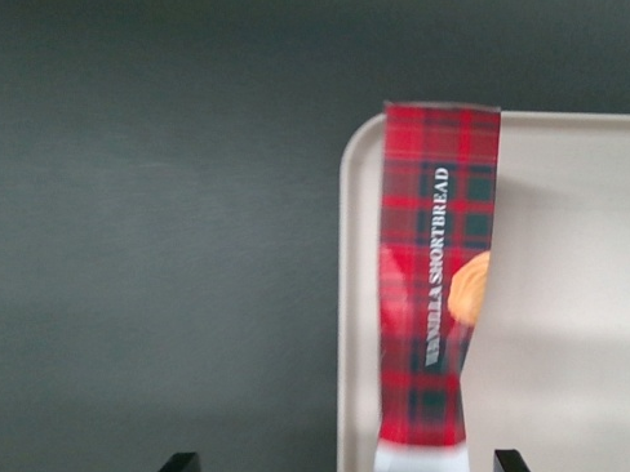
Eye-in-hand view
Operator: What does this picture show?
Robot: A red tartan package of vanilla shortbread rests at the left side of a pale tray on a dark surface.
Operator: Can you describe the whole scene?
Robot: A pale tray with rounded corners sits on a plain dark grey surface, extending out of view on the right. At its left side is a red and dark tartan package with white lettering and a picture of a golden biscuit. Two dark gripper tips poke in at the bottom edge of the view.
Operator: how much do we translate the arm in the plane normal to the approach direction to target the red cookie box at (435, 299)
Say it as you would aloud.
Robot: right by three centimetres and up by five centimetres
